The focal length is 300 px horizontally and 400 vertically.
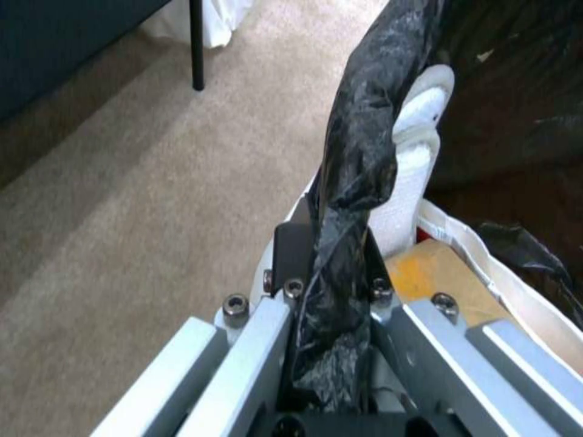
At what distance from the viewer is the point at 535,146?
185mm

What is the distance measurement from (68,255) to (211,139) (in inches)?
11.09

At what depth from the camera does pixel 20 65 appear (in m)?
0.313

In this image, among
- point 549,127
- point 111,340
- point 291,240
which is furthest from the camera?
point 111,340

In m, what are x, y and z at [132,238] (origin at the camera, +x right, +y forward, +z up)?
(-0.248, 0.471, -0.026)

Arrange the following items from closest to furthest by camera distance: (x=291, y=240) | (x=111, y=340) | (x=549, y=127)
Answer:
(x=291, y=240), (x=549, y=127), (x=111, y=340)

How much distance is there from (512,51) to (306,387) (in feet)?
0.554

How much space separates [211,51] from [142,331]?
523mm

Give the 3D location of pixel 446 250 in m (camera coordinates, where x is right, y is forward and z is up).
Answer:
(0.100, 0.188, -0.016)

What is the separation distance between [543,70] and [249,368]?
192 mm

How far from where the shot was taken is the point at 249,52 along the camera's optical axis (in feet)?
2.476

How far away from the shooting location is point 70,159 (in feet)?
1.673

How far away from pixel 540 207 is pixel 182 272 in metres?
0.432

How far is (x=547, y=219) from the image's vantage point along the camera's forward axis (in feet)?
0.664

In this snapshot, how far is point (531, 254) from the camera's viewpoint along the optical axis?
0.214 m

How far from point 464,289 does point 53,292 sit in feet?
1.617

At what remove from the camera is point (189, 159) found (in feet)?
1.853

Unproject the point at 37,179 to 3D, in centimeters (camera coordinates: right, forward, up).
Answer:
(-40.7, 48.1, 4.5)

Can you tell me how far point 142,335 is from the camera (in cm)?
41.0

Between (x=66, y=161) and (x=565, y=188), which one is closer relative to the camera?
(x=565, y=188)

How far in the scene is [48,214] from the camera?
1.506 ft

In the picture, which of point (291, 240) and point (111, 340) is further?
point (111, 340)
